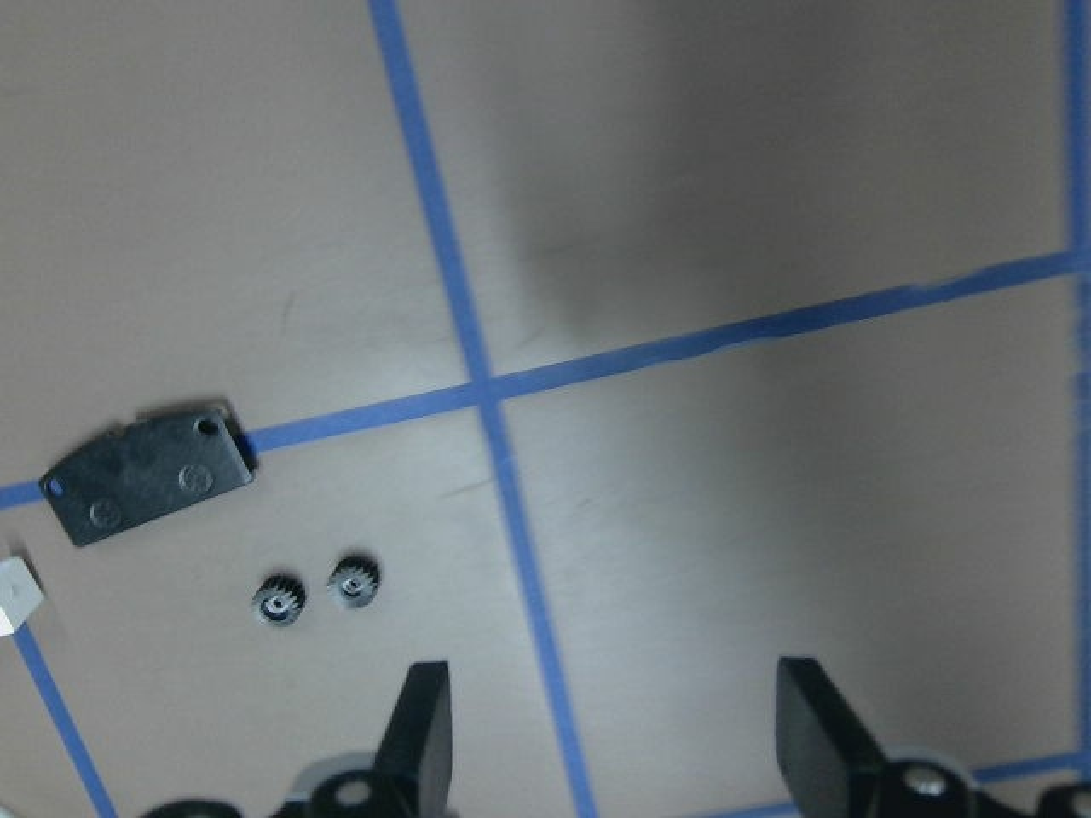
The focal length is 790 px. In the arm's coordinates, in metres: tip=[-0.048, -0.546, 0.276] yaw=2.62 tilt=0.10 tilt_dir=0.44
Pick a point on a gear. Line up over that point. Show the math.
Gear: at (278, 604)
Spot straight below the gripper: (604, 465)
Gap right in the picture ≈ -0.148 m
Gap up in the picture ≈ -0.066 m
Picture right, in the arm's axes = (cos(yaw), sin(yaw)) = (cos(2.62), sin(2.62)) = (-0.867, 0.498)
Picture up, in the arm's axes = (-sin(yaw), cos(yaw)) = (-0.498, -0.867)
Move = gap right × picture right + gap up × picture up = -0.148 × (-0.867, 0.498) + (-0.066) × (-0.498, -0.867) = (0.161, -0.016) m
Goal = tip + move = (-0.048, -0.546) + (0.161, -0.016) = (0.113, -0.562) m
Distance to move = √(0.161² + (-0.016)²) = 0.162 m
Lined up to begin with (within 0.02 m)? 0.162 ≥ 0.02, so no
